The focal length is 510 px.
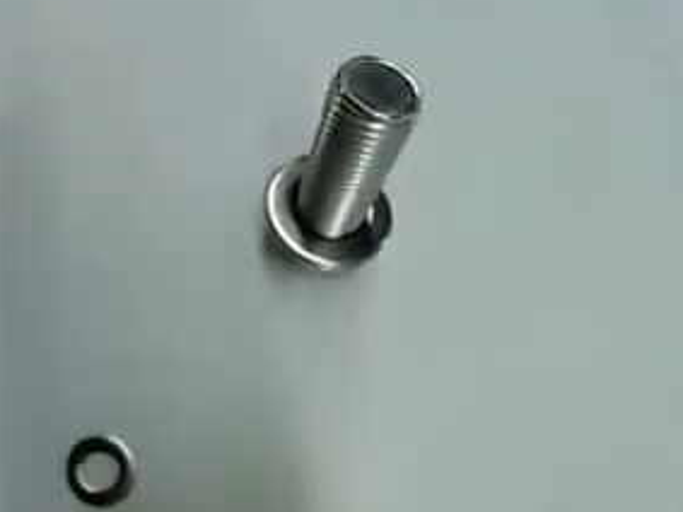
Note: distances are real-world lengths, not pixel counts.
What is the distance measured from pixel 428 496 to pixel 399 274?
66 mm

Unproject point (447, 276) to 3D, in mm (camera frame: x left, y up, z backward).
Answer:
(-34, -6, -163)

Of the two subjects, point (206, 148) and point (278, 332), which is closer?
point (278, 332)

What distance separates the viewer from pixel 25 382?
118 mm

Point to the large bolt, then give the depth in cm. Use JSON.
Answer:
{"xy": [343, 150], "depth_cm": 10.9}

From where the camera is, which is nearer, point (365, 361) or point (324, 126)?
point (324, 126)

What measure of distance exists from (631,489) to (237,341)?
148 millimetres

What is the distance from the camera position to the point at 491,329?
0.159 meters

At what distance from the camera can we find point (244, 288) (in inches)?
5.70

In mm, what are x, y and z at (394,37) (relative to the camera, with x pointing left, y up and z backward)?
(-27, 95, -209)

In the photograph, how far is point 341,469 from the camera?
0.130 m

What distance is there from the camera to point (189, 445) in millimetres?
123

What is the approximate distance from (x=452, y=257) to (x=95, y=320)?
0.368 ft

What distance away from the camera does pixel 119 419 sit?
0.121m

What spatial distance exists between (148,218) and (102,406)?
58 mm

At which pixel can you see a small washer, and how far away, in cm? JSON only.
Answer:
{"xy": [102, 472], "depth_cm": 11.4}

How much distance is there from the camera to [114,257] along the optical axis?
0.139 m

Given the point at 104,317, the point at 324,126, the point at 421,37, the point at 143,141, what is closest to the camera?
the point at 324,126

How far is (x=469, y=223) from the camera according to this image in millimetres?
174
